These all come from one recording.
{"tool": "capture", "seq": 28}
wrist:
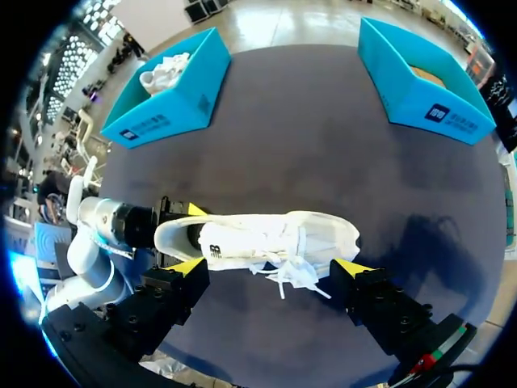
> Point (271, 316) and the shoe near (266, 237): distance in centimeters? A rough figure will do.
About 18 centimeters apart.
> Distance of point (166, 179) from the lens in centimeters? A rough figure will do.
The depth is 35 centimeters.
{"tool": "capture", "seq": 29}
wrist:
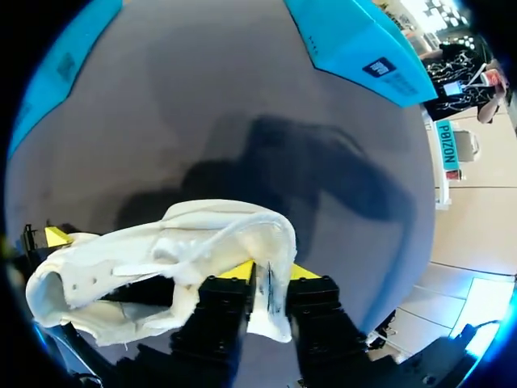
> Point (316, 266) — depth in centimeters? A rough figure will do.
Approximately 22 centimeters.
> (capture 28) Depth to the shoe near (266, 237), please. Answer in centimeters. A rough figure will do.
Around 19 centimeters.
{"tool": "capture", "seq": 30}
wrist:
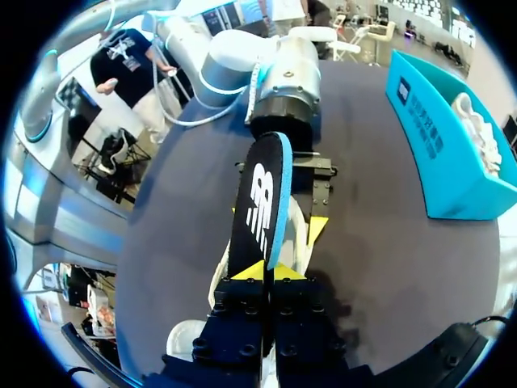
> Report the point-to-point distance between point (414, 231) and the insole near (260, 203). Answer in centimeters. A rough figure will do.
Straight line: 24 centimeters.
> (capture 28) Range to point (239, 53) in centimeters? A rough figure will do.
41 centimeters or so.
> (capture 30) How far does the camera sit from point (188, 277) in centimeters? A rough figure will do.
Around 24 centimeters.
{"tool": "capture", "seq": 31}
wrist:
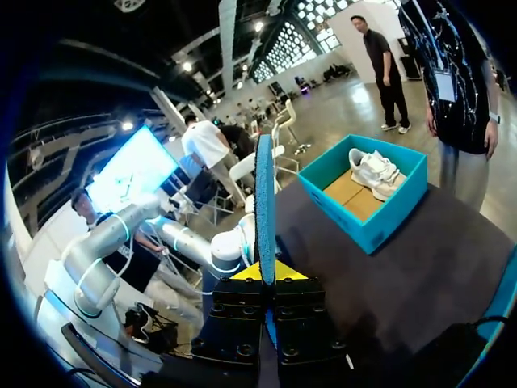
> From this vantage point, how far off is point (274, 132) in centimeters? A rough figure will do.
That's 221 centimeters.
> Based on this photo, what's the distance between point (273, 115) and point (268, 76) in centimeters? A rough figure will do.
Straight line: 187 centimeters.
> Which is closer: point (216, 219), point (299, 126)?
Point (216, 219), it seems.
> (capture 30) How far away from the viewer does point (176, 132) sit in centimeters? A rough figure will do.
Point (176, 132) sits about 42 centimeters away.
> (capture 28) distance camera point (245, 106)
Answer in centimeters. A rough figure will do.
35 centimeters or so.
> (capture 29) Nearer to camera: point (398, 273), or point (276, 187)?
Point (276, 187).
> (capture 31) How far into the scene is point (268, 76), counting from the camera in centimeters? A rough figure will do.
Approximately 564 centimeters.
